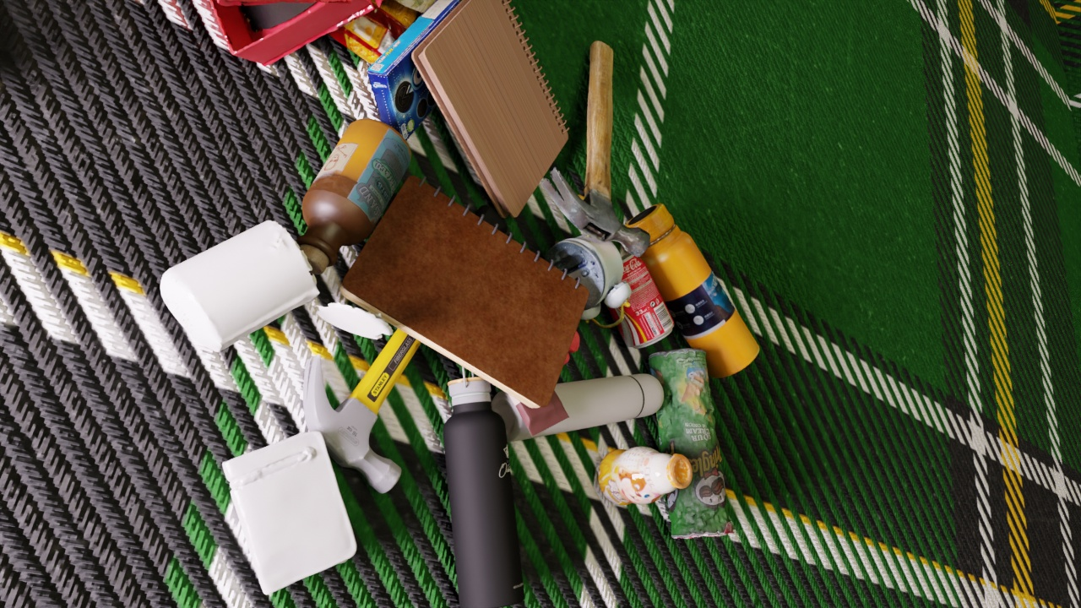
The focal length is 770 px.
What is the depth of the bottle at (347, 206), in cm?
71.8
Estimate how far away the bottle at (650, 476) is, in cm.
84.8
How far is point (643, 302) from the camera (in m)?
0.903
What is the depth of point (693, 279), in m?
0.966
